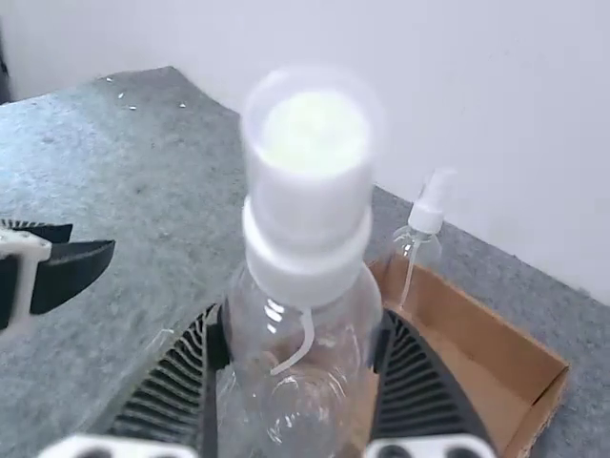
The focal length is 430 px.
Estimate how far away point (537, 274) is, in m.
0.458
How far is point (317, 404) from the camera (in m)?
0.134
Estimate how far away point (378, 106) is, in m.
0.502
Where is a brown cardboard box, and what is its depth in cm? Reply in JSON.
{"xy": [511, 377], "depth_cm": 33.8}
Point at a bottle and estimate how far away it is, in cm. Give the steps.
Pixel: (416, 245)
Opposite edges: (395, 232), (440, 246)
Apparent size = √((440 - 395)² + (246 - 232)²) = 47 px
True size ≈ 3.5 cm
Distance = focal length · true size / apparent size = 430 · 3.5 / 47 = 32.0 cm
